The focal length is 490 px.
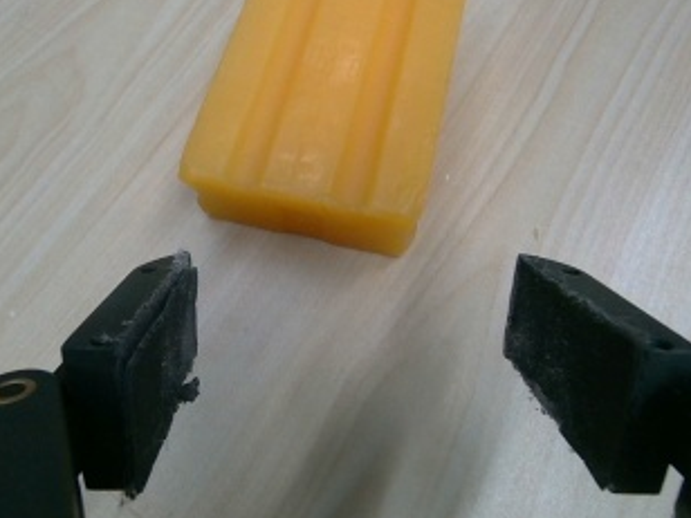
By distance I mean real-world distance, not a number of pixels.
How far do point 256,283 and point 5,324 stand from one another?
8.4cm

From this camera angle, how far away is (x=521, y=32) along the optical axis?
190mm

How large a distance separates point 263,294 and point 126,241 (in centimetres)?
5.2

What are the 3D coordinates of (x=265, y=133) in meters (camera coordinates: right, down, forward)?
(-0.023, -0.037, 0.140)

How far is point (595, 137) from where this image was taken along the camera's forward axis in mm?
173

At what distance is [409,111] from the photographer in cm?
14.2

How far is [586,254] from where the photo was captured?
0.16 metres

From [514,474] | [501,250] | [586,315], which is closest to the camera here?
[586,315]

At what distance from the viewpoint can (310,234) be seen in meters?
0.16

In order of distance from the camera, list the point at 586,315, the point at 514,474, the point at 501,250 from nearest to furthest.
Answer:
the point at 586,315
the point at 514,474
the point at 501,250

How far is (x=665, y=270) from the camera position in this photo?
6.18 inches

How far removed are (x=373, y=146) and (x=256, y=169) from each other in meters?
0.03

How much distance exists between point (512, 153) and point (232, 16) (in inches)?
4.87

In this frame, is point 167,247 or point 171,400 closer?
point 171,400

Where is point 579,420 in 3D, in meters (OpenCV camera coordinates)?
(0.038, 0.026, 0.082)

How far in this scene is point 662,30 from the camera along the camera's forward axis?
0.622 feet

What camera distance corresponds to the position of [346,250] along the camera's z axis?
0.523 feet

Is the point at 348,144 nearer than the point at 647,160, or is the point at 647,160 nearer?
the point at 348,144

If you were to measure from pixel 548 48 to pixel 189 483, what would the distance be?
19.4cm

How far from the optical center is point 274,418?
14.2 cm

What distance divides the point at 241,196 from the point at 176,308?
0.192ft

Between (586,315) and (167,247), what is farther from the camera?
(167,247)

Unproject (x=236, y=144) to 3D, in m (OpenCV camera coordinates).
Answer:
(-0.032, -0.033, 0.139)
